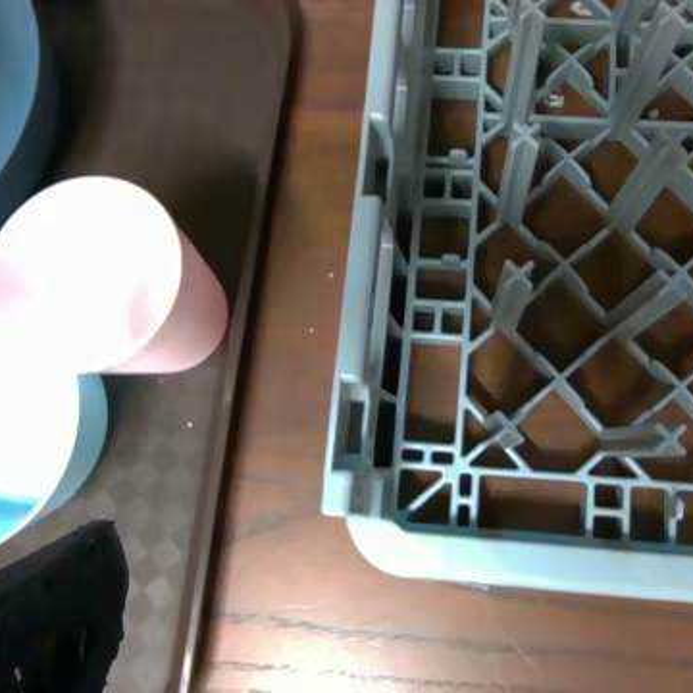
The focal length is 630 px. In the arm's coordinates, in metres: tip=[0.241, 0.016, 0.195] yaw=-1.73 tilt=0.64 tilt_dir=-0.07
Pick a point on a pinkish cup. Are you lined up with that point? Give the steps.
Pinkish cup: pixel (101, 272)
Spot straight below the gripper: (446, 511)
Gap right in the image ≈ -0.150 m
Gap up in the image ≈ 0.101 m
Image right, in the arm's axes = (cos(yaw), sin(yaw)) = (cos(-1.73), sin(-1.73)) = (-0.159, -0.987)
Image up, in the arm's axes = (-sin(yaw), cos(yaw)) = (0.987, -0.159)
Move = gap right · image right + gap up · image up = -0.150 · (-0.159, -0.987) + 0.101 · (0.987, -0.159) = (0.124, 0.132) m
Target = tip + move = (0.241, 0.016) + (0.124, 0.132) = (0.365, 0.148) m
Distance to move = √(0.124² + 0.132²) = 0.181 m
Lined up (within 0.02 m)? 0.181 ≥ 0.02, so no
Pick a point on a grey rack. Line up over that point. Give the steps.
Grey rack: pixel (676, 289)
Spot straight below the gripper: (446, 511)
Gap right in the image ≈ 0.102 m
Gap up in the image ≈ 0.097 m
Image right, in the arm's axes = (cos(yaw), sin(yaw)) = (cos(-1.73), sin(-1.73)) = (-0.159, -0.987)
Image up, in the arm's axes = (-sin(yaw), cos(yaw)) = (0.987, -0.159)
Move = gap right · image right + gap up · image up = 0.102 · (-0.159, -0.987) + 0.097 · (0.987, -0.159) = (0.080, -0.116) m
Target = tip + move = (0.241, 0.016) + (0.080, -0.116) = (0.321, -0.100) m
Distance to move = √(0.080² + (-0.116)²) = 0.141 m
Lined up already (within 0.02 m)? 0.141 ≥ 0.02, so no
